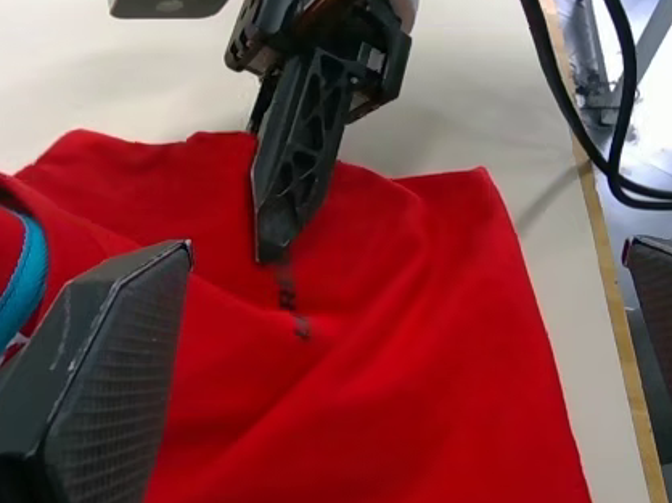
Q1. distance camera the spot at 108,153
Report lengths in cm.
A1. 24.5 cm.

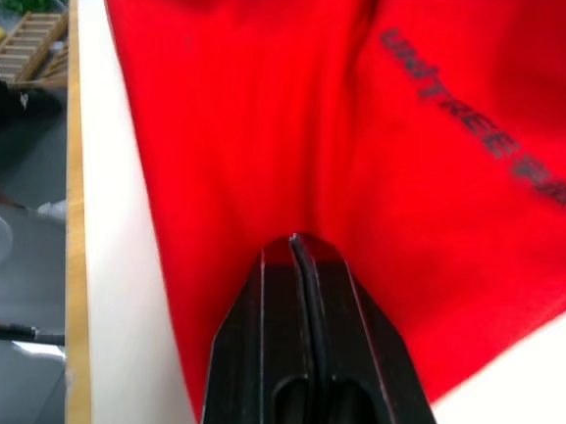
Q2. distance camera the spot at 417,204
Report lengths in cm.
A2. 9.4 cm.

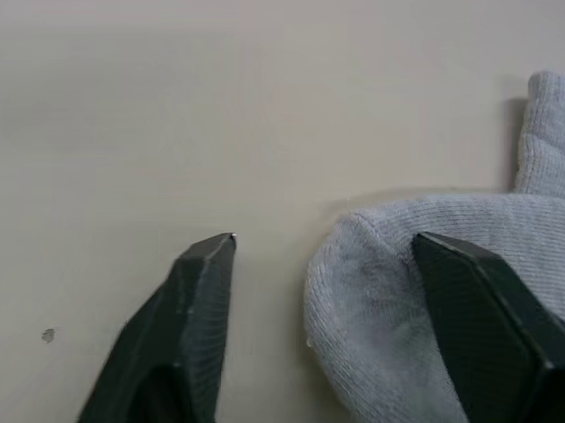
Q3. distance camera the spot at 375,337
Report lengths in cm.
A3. 9.4 cm.

